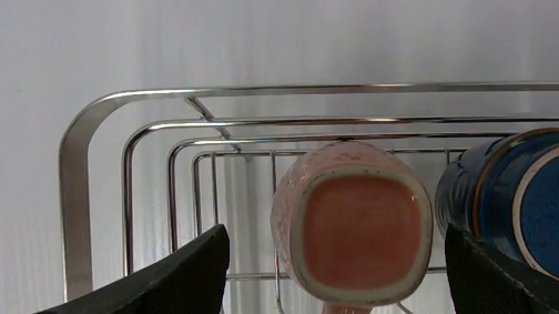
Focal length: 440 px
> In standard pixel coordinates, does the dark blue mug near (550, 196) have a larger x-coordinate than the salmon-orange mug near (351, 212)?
yes
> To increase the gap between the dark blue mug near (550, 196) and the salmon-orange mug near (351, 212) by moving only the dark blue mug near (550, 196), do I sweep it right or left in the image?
right
